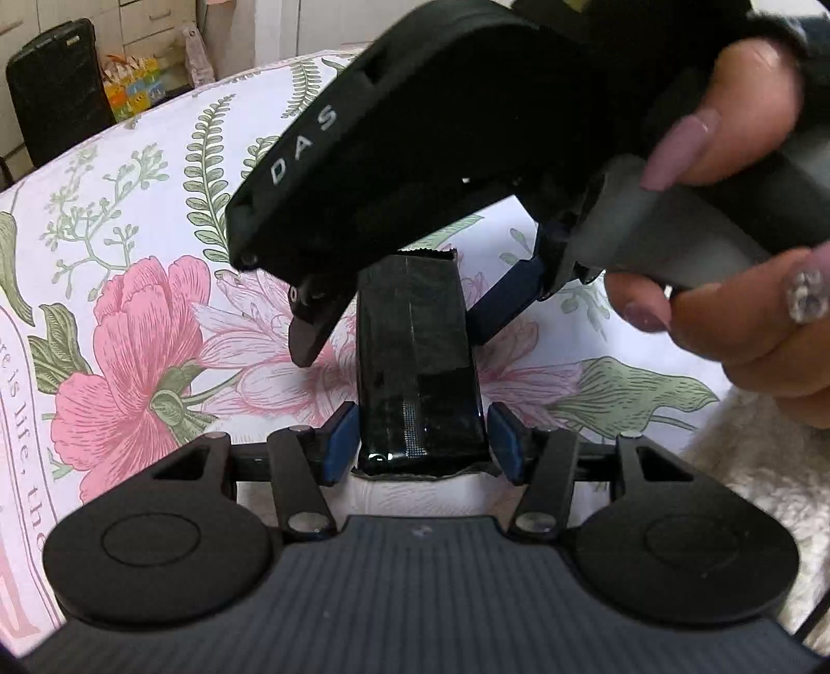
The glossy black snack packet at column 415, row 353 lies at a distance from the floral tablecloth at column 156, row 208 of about 0.216 m.
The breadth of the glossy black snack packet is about 0.048 m.
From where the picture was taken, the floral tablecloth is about 0.221 m away.
